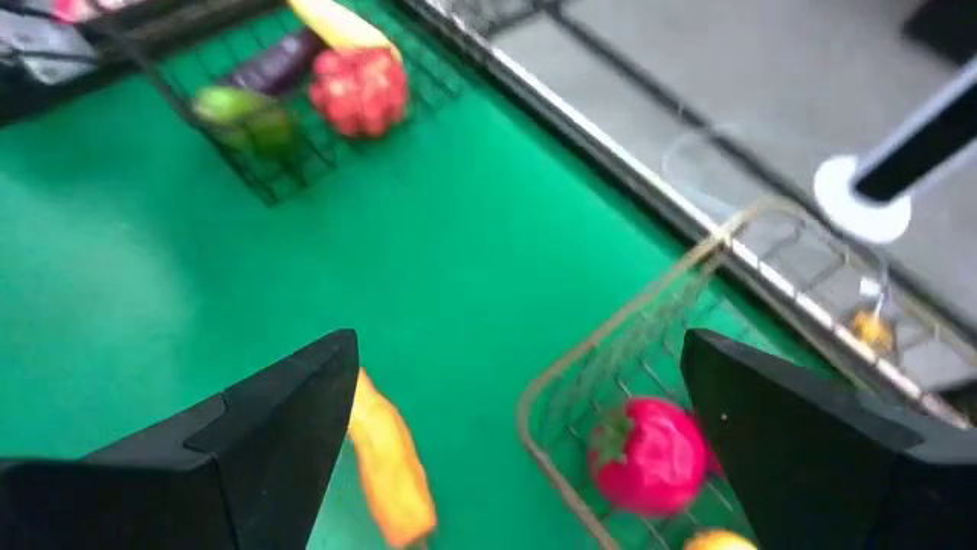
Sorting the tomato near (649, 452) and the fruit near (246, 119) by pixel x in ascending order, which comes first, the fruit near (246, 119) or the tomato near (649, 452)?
The fruit

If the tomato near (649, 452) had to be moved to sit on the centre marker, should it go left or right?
Left

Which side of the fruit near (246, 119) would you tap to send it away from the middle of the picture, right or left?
Right

